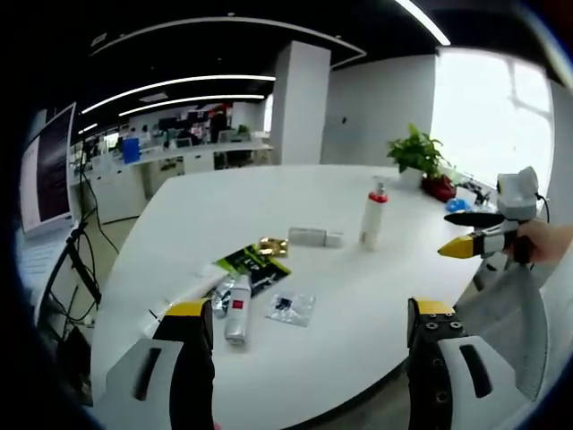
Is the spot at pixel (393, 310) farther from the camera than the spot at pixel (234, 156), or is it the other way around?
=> The spot at pixel (234, 156).
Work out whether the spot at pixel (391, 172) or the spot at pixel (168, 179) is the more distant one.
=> The spot at pixel (391, 172).
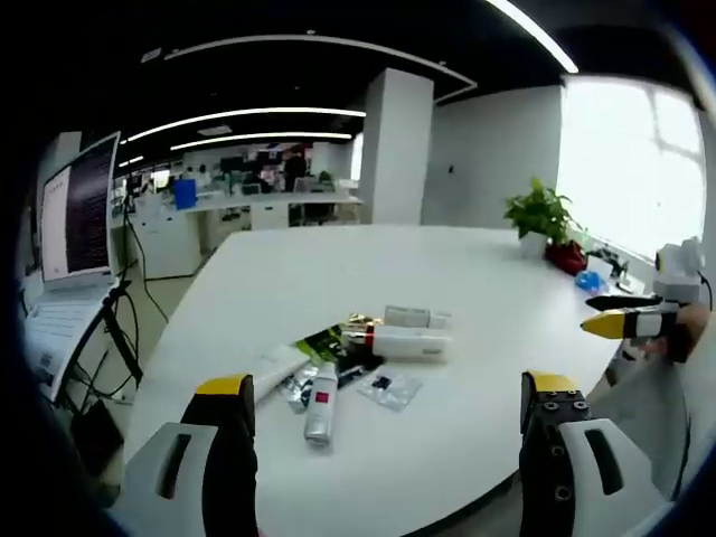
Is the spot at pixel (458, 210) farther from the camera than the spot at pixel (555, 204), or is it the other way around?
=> The spot at pixel (458, 210).
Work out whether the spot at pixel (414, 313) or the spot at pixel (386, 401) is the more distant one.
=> The spot at pixel (414, 313).
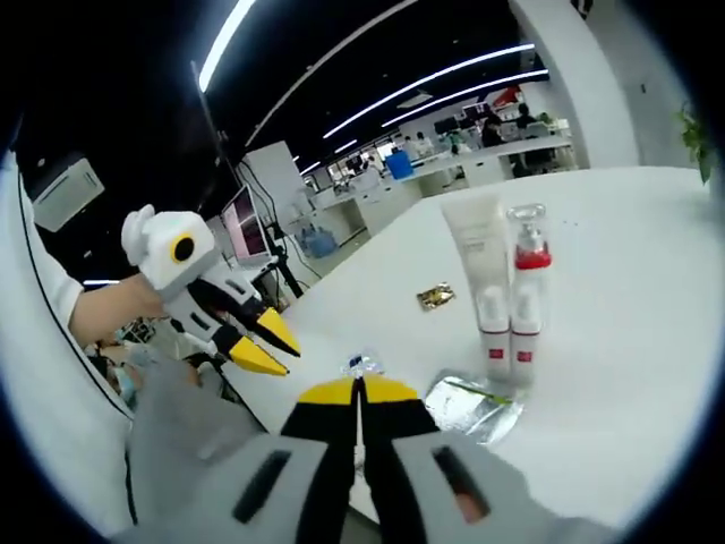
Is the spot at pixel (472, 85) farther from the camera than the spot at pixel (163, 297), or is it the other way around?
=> The spot at pixel (472, 85).
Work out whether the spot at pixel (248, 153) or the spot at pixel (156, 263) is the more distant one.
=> The spot at pixel (248, 153).
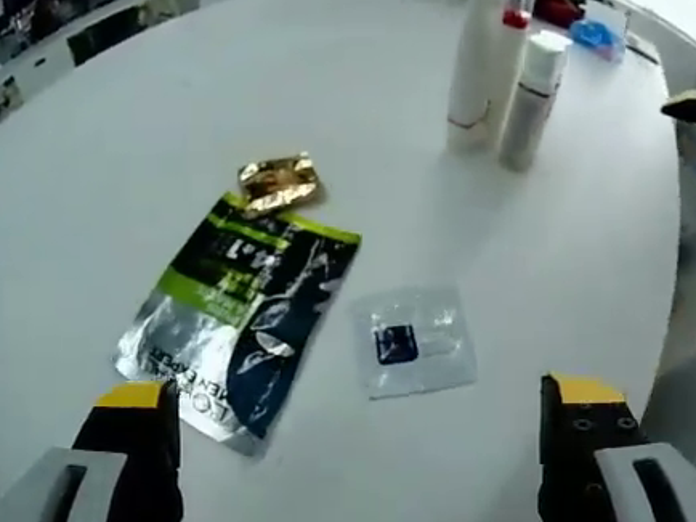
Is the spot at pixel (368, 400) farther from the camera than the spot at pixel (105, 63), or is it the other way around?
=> The spot at pixel (105, 63).
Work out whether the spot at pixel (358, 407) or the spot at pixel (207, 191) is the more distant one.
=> The spot at pixel (207, 191).
